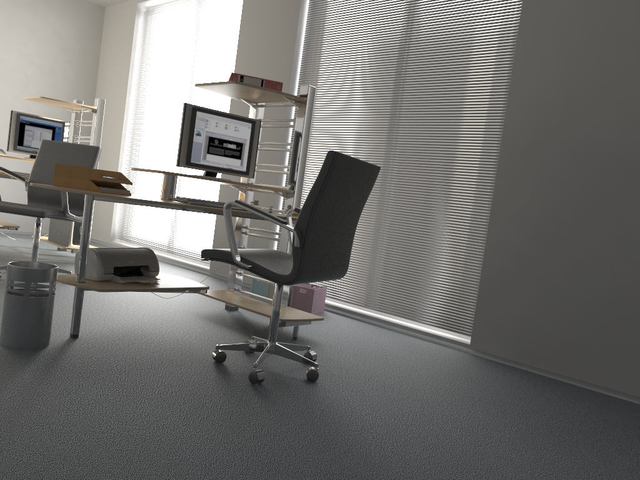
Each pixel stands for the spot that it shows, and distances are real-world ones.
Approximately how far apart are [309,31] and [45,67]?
3759 millimetres

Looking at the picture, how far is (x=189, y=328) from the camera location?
3.26 m

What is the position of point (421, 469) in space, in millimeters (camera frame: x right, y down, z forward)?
(332, 751, 1812)

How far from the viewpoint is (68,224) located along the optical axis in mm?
5120

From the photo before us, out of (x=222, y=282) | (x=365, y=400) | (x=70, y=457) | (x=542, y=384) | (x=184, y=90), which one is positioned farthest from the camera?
(x=184, y=90)

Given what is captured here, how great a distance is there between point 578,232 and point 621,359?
73cm

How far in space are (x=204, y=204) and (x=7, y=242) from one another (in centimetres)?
411

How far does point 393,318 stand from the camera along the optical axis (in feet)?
13.7

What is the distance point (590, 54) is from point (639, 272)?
1.28 m

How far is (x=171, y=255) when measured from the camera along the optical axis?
6148 millimetres

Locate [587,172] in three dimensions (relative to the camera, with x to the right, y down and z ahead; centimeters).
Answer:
(154, -39, 319)

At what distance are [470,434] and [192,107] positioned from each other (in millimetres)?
2327

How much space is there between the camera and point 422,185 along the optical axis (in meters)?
3.99

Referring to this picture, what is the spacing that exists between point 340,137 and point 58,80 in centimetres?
427

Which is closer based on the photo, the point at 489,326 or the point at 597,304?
the point at 597,304

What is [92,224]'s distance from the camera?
23.3 ft

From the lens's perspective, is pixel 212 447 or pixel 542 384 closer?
pixel 212 447

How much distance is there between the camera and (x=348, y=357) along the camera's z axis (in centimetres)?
308

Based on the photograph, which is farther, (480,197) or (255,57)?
(255,57)

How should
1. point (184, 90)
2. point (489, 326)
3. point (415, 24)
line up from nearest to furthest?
point (489, 326), point (415, 24), point (184, 90)

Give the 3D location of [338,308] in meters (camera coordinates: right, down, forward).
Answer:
(0.15, 0.54, 4.36)

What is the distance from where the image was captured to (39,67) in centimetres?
666

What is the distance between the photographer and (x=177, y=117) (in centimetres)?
627
